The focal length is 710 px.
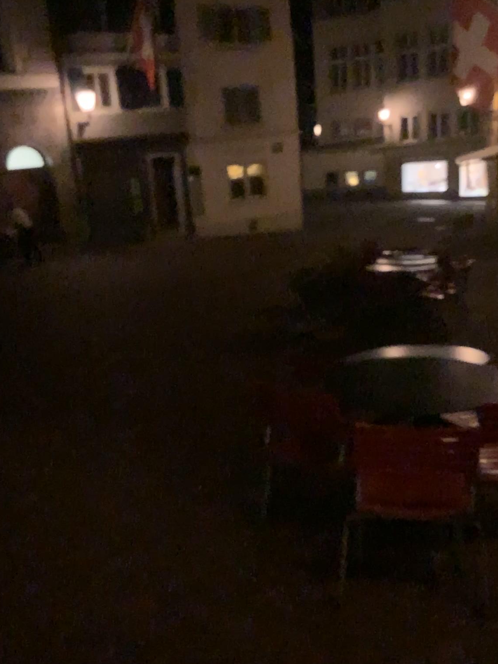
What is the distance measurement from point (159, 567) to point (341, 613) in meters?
0.83

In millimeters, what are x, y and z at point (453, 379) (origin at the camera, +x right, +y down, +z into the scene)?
(852, 202, 2957)

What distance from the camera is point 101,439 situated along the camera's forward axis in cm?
464

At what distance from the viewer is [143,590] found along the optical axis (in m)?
2.86

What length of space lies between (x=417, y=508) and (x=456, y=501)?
0.16 meters

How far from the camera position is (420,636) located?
250cm

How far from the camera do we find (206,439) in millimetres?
4605

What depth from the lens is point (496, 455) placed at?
290 cm

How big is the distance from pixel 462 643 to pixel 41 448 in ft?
9.58

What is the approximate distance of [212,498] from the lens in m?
3.74

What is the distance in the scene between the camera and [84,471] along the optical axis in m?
4.12

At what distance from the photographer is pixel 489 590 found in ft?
9.07

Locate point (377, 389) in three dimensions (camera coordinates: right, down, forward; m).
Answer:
(0.55, 0.25, 3.05)

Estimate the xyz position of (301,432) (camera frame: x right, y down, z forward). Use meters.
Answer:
(0.23, 0.44, 3.09)

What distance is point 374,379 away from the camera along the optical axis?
10.1 ft
